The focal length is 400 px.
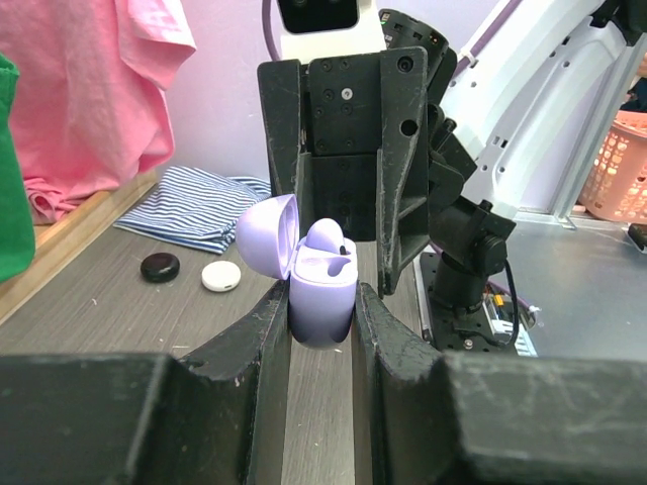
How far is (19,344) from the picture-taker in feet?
1.351

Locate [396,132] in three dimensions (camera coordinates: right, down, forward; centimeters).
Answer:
(3.4, -5.2, 18.4)

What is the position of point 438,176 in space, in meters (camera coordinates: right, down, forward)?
(0.090, -0.053, 0.312)

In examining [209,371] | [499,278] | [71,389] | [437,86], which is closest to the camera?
[71,389]

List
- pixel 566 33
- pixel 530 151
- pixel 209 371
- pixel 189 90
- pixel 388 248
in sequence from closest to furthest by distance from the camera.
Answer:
pixel 209 371
pixel 388 248
pixel 566 33
pixel 530 151
pixel 189 90

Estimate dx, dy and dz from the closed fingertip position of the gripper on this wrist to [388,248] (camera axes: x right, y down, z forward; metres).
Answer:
(0.028, -0.015, 0.009)

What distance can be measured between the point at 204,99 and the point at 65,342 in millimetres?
486

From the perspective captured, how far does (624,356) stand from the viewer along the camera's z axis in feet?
1.508

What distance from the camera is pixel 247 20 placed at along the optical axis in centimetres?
64.7

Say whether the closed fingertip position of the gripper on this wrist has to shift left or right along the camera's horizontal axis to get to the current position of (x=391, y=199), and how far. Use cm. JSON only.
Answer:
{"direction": "right", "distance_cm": 3.1}

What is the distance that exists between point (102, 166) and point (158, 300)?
25.3cm

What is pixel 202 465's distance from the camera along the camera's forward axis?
5.1 centimetres

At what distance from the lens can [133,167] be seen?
59.5 centimetres

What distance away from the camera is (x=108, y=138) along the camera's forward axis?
0.557 m

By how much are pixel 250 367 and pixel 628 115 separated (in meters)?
1.013

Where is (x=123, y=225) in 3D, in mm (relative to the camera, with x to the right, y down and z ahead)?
(-310, -28, 611)

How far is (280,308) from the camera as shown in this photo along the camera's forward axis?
0.113 meters

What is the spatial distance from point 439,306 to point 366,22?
36.6 centimetres

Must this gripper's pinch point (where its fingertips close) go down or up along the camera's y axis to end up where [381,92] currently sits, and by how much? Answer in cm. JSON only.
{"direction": "up", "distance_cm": 9.0}

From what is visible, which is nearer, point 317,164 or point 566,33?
point 317,164

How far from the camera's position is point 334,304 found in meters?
0.113

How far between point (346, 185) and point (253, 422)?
0.166 meters

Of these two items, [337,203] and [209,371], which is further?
[337,203]

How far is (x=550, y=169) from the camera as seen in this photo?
0.723 metres

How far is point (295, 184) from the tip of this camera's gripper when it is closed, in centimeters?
5.5

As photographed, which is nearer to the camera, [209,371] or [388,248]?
[209,371]

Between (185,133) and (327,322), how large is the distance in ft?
2.438
